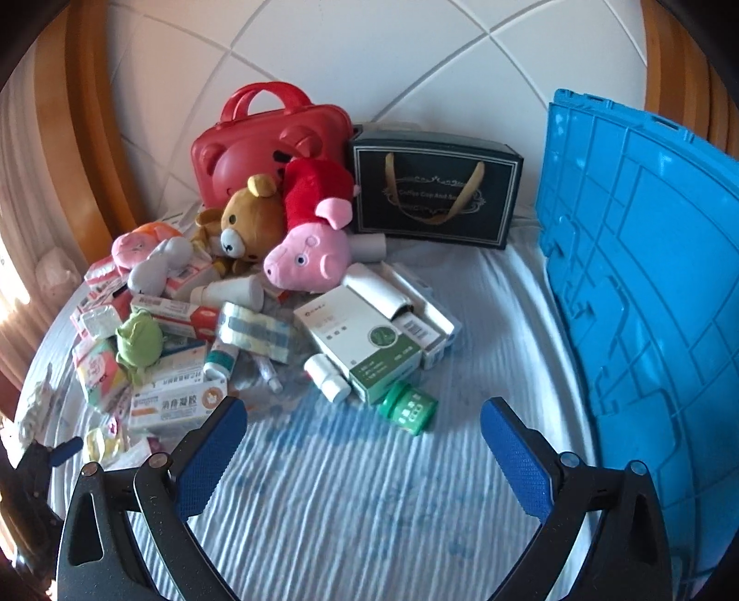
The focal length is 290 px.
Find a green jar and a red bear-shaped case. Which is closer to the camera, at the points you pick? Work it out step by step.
Green jar: at (408, 409), depth ≈ 24.0 cm
Red bear-shaped case: at (259, 148), depth ≈ 37.0 cm
Compare the depths: 24.0 < 37.0
Closer: green jar
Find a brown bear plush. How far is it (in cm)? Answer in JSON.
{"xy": [250, 222], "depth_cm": 36.3}
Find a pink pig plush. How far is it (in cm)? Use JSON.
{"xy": [310, 252], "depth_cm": 34.5}
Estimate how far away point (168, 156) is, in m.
0.613
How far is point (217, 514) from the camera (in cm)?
19.9
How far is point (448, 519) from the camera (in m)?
0.197
